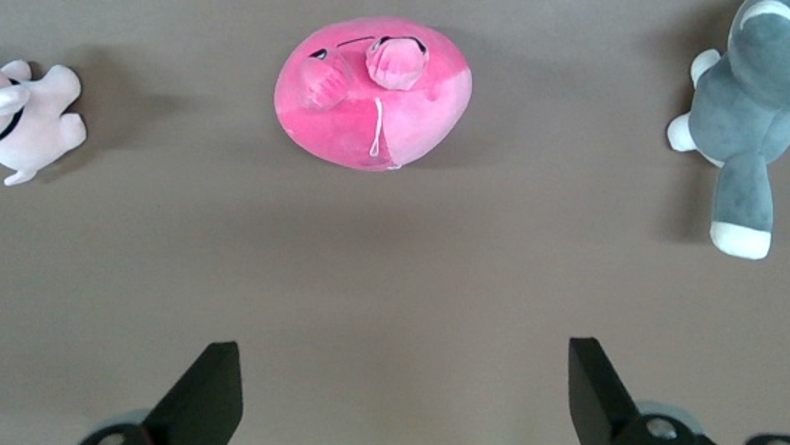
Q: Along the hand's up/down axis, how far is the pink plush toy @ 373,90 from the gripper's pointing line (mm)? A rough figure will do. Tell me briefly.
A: Target offset 71 millimeters up.
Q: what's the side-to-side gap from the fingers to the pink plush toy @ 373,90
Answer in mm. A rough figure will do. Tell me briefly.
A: Around 44 millimeters left.
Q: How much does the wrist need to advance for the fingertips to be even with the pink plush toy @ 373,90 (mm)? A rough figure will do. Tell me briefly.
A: About 316 millimeters along the axis.
